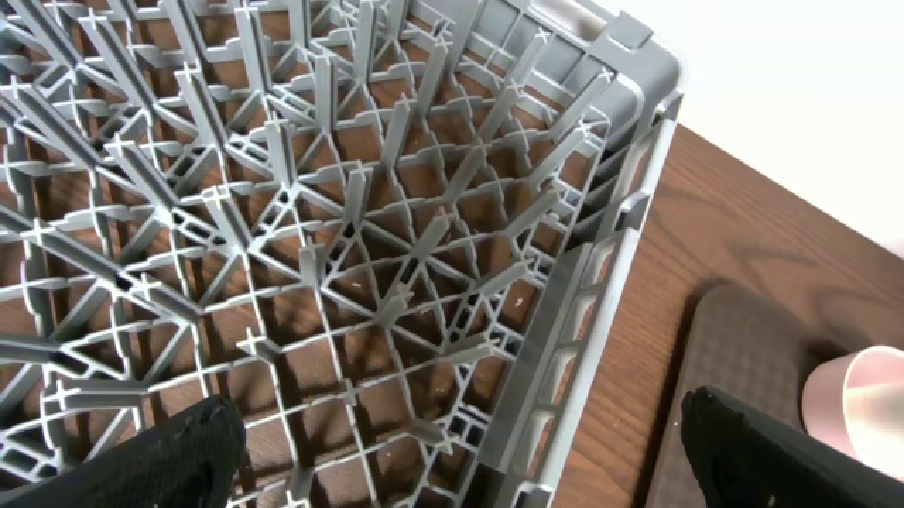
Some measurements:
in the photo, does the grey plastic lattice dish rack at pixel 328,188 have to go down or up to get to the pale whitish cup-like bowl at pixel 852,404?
Down.

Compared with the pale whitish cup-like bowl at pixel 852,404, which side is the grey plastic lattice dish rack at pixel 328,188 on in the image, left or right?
Left.

